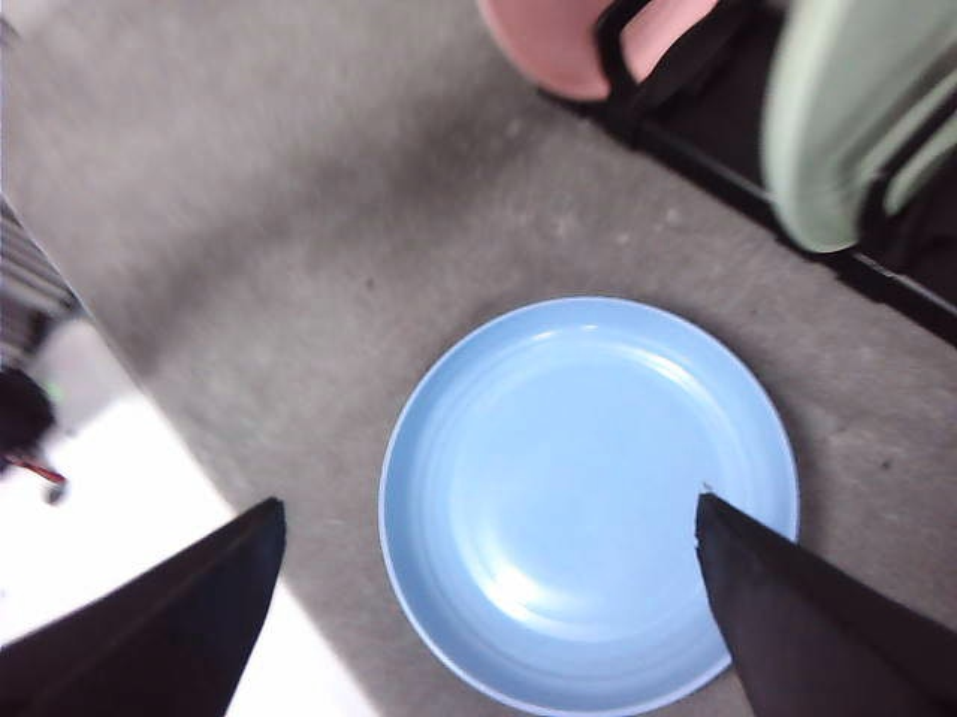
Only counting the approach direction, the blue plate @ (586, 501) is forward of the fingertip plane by 18.3 centimetres.
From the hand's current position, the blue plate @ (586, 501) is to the right.
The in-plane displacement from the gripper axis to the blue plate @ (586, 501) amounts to 4.8 centimetres to the right and 11.7 centimetres down.
